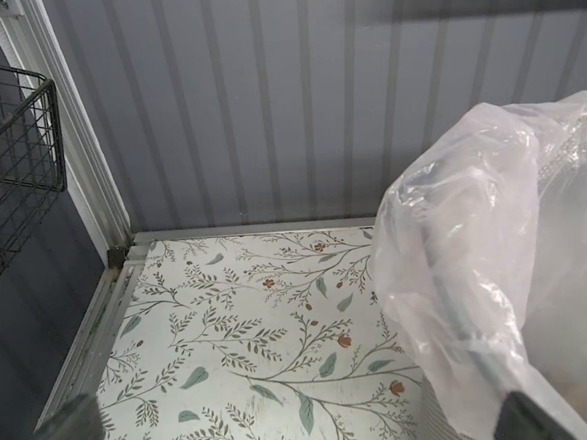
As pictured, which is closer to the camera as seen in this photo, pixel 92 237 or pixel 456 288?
pixel 456 288

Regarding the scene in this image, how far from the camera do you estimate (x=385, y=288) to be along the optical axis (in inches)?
7.61

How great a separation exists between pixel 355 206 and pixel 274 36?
0.943 ft

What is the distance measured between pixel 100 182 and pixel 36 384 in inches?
10.32

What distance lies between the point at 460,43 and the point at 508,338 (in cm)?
44.0

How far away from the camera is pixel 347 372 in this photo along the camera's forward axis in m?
0.460

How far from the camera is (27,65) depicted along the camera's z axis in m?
0.482

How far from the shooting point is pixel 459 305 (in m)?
0.160

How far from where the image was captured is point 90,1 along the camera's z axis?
1.512 feet

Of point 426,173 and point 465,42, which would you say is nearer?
point 426,173

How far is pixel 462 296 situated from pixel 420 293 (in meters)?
0.018

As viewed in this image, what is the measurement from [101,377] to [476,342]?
1.496 ft

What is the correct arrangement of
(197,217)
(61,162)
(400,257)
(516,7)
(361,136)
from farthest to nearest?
(197,217) > (361,136) > (516,7) > (61,162) > (400,257)

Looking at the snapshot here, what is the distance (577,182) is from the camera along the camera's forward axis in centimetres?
28.6

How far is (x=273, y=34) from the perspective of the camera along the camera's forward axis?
1.579 ft

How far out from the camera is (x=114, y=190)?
0.631 meters

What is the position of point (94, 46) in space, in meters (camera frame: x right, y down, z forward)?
(-0.251, -0.206, 0.494)

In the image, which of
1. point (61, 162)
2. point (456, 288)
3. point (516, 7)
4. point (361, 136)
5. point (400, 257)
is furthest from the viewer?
point (361, 136)

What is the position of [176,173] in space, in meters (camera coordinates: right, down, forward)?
(-0.179, -0.069, 0.616)

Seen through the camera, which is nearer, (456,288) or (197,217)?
(456,288)

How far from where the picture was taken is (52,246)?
545 mm

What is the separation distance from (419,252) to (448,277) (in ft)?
0.070

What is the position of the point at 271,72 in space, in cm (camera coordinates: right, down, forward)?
(-2.8, -18.2, 51.2)
